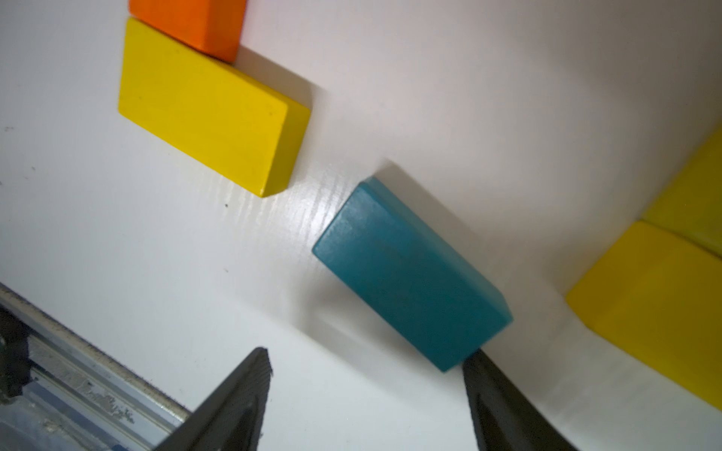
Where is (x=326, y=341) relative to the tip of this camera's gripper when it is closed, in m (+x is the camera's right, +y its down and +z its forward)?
(-0.015, -0.004, 0.012)

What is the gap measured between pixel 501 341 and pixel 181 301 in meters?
0.137

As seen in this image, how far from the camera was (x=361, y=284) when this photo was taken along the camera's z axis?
0.081 metres

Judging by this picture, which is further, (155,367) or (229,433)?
(155,367)

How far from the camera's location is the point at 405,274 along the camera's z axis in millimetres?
77

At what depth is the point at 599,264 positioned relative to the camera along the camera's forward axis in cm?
7.5

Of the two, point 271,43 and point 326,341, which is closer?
point 271,43

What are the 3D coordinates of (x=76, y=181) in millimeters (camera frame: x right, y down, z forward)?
(-128, -18, 113)

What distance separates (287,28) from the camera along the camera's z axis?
0.079 m

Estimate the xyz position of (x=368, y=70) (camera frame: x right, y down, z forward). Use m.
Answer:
(0.002, -0.043, 0.077)

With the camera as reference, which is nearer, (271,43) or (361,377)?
(271,43)

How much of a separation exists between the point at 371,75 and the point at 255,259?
77 mm

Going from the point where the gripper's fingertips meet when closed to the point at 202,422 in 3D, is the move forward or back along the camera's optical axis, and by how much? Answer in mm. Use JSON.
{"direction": "back", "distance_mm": 30}

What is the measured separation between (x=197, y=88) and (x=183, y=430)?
0.292 feet

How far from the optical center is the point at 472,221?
0.082 metres

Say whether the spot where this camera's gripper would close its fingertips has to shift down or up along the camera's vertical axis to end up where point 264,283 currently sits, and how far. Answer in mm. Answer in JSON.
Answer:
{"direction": "up", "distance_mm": 27}

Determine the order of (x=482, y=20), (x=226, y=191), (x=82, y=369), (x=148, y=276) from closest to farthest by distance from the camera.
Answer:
(x=482, y=20)
(x=226, y=191)
(x=148, y=276)
(x=82, y=369)

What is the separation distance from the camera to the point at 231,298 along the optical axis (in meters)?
0.111

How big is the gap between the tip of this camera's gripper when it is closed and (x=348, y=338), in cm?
1.2

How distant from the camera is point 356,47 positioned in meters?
0.076

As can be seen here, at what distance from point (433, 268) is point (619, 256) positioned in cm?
5.1

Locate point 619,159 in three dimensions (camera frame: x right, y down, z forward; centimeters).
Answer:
(7.0, -1.6, 6.9)

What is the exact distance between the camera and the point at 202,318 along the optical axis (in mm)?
118

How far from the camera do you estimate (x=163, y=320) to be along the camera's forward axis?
0.125 meters

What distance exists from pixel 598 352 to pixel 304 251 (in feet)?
0.348

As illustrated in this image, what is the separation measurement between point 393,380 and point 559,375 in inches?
2.33

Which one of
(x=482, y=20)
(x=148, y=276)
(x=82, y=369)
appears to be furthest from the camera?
(x=82, y=369)
